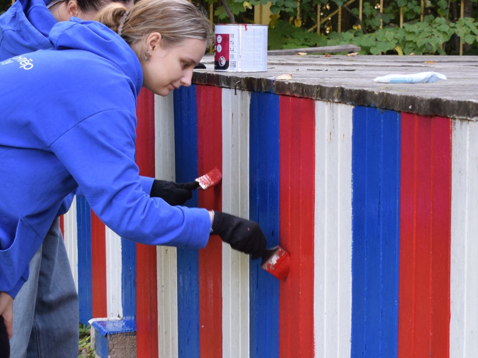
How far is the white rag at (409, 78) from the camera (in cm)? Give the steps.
Edge pixels: (374, 79), (446, 77)
Physical size ≈ 23.2 cm
Apparent size = √((446 - 374)² + (79 - 77)²) = 72 px
Focal length ≈ 1070 px
Distance = focal length · physical size / apparent size = 1070 · 23.2 / 72 = 344.8 cm
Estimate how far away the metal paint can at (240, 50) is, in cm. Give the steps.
Edge pixels: (214, 47), (267, 47)
Physical size ≈ 19.2 cm
Apparent size = 267 - 214 = 53 px
Distance = focal length · physical size / apparent size = 1070 · 19.2 / 53 = 387.6 cm
